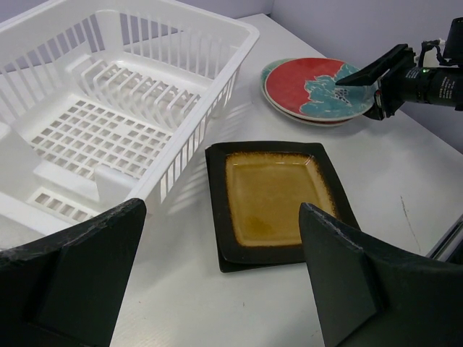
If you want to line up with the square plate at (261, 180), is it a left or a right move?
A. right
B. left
A
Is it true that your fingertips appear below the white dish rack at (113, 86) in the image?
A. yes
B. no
A
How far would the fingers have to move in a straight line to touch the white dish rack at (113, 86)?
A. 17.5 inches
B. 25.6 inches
A
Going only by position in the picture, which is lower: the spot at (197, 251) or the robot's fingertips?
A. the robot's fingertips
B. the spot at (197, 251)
B
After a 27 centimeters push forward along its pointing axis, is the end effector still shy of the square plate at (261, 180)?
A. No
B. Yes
A
